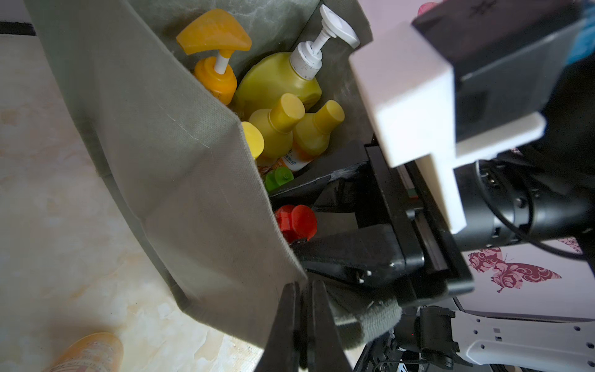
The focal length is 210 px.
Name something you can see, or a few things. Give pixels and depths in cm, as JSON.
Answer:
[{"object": "white pump", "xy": [276, 84], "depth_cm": 25.2}, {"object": "orange pump bottle", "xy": [215, 77], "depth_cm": 17.8}]

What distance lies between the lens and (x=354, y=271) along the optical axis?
0.12 metres

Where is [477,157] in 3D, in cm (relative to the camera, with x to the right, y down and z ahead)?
(5.6, -0.6, 6.6)

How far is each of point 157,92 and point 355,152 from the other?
11.7cm

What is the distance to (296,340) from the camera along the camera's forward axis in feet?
0.23

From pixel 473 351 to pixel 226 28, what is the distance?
20.92 inches

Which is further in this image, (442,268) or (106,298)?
(106,298)

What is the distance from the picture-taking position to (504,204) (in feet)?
0.40

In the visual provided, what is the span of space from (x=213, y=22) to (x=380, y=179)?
0.15m

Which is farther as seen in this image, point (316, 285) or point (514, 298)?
point (514, 298)

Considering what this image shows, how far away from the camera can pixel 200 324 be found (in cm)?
29.1

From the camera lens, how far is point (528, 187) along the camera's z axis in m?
0.12

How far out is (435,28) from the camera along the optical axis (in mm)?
61

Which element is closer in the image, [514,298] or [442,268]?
[442,268]

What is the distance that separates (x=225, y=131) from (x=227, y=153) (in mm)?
10

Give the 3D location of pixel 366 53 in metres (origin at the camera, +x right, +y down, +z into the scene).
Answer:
(0.022, -0.039, 0.068)

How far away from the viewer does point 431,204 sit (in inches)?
4.48

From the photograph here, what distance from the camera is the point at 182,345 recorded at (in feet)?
0.89
